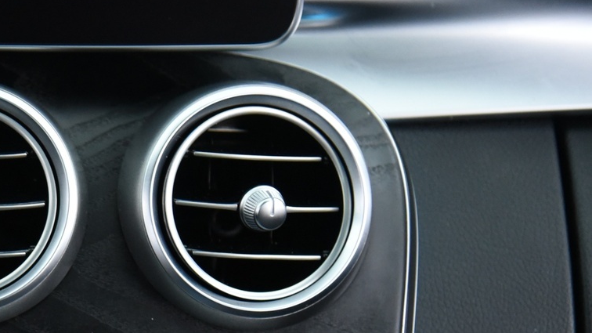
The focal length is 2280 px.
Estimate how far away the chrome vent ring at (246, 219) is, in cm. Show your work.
Endpoints: (121, 204), (371, 204)
Actual span ≈ 8.2 cm
Span in pixels = 371 − 121 = 250 px
Distance = focal length × actual span ÷ span in pixels = 2280 × 8.2 ÷ 250 = 74.8 cm
